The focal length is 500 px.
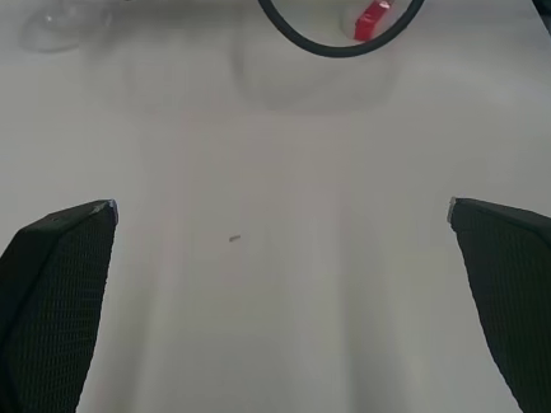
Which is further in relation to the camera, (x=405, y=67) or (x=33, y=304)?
(x=405, y=67)

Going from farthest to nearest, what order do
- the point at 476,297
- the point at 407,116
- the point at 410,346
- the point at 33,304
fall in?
the point at 407,116
the point at 410,346
the point at 476,297
the point at 33,304

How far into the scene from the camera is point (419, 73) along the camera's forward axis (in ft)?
0.952

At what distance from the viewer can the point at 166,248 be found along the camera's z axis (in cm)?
21.4

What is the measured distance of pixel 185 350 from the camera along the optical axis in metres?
0.184

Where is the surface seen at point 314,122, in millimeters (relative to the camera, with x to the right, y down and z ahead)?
(20, -45, 267)

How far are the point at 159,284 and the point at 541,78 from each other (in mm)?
241

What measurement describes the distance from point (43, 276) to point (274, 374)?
12.7cm

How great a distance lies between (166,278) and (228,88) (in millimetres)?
131

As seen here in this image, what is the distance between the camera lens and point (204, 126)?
268 millimetres

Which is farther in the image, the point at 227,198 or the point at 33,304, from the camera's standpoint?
the point at 227,198

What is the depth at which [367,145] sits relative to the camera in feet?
0.838

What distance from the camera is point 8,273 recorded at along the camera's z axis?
0.067 meters

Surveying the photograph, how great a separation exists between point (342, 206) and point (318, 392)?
85 mm

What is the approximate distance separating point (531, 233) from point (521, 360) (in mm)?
20

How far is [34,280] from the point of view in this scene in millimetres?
66

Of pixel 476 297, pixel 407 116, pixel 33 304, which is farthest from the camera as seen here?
pixel 407 116

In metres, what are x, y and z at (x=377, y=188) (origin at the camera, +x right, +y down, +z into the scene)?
(0.047, -0.009, 0.237)

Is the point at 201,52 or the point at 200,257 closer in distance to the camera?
the point at 200,257

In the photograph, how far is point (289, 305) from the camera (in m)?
0.198

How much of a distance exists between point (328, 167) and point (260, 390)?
113 millimetres

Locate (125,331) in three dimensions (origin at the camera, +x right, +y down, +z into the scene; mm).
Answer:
(-57, 47, 189)

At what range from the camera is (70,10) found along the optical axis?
36.0 centimetres
